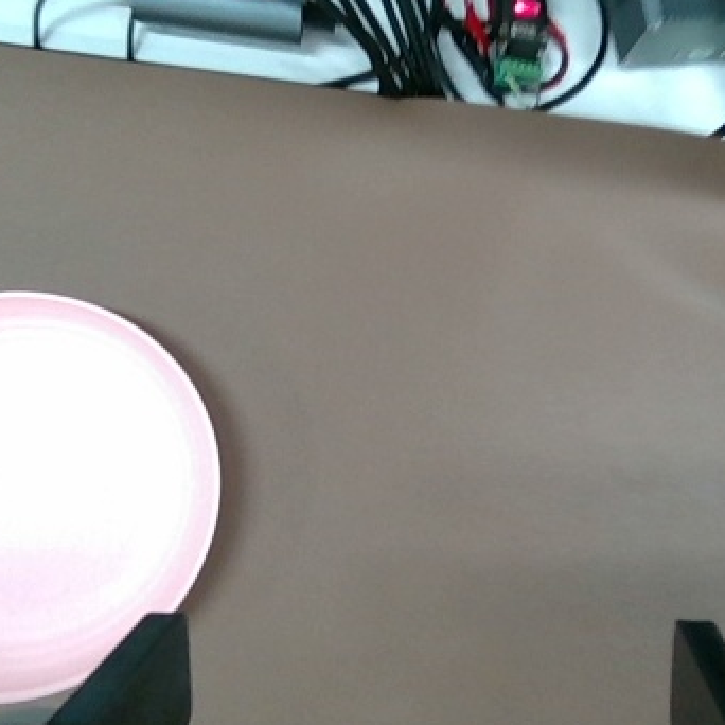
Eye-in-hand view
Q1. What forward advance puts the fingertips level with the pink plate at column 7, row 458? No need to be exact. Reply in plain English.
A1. 253 mm more.

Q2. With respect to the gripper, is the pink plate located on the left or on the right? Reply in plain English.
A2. My answer: left.

